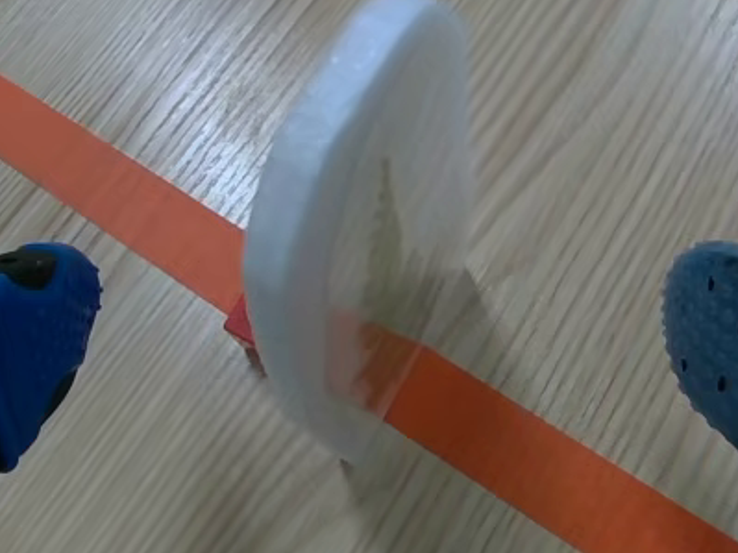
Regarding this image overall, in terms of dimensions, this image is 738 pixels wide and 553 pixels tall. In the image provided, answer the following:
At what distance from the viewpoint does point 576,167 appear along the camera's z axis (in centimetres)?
18.7

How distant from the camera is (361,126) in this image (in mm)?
85

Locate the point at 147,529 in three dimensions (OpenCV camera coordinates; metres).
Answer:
(-0.051, 0.058, 0.166)

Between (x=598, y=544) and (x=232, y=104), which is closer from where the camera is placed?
(x=598, y=544)

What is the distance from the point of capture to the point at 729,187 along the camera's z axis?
183mm

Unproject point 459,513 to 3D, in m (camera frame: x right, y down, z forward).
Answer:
(0.020, 0.052, 0.164)

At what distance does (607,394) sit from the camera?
17.0cm

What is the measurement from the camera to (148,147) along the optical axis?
0.636 feet

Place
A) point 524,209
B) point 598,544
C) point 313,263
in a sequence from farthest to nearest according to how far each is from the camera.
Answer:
point 524,209 → point 598,544 → point 313,263

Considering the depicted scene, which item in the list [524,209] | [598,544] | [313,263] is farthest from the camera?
[524,209]

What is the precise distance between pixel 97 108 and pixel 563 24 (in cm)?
13.1

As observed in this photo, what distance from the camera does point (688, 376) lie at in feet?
0.362

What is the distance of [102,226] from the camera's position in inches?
7.39

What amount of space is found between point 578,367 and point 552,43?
0.088 metres

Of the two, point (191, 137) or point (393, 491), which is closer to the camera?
point (393, 491)

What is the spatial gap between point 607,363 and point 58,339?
0.123 metres

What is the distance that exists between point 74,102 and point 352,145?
0.473 feet

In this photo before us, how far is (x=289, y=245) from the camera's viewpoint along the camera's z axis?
86mm

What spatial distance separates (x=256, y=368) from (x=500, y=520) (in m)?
0.065

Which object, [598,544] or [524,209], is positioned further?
[524,209]

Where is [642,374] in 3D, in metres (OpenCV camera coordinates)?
(0.063, 0.022, 0.171)

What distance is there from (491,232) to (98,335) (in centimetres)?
10.1

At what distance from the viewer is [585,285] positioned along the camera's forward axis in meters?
0.178
